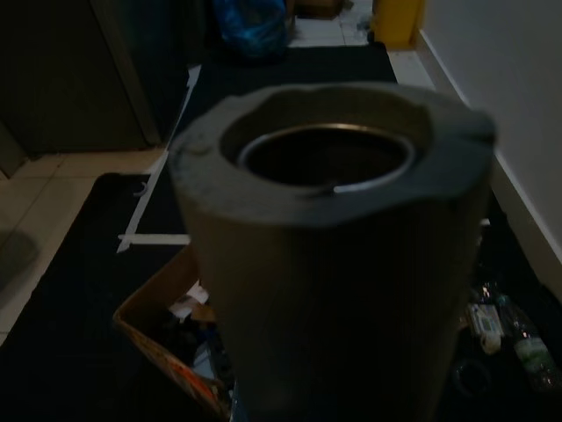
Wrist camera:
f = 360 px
> What's the depth of point [76, 275] in this frame?
737mm
> Determine whether point [420, 96] is positioned farther from the camera than point [47, 163]. (yes/no)
No
> am i right that point [90, 316] is further from camera than point [414, 380]
(yes/no)
Yes
> Distance of point [386, 162] from camera < 200mm? (yes/no)
Yes
> Along the viewing direction, how far away is point [199, 177]?
62mm
> Estimate the real-world distance between point [90, 316] and point [76, 275].
113mm
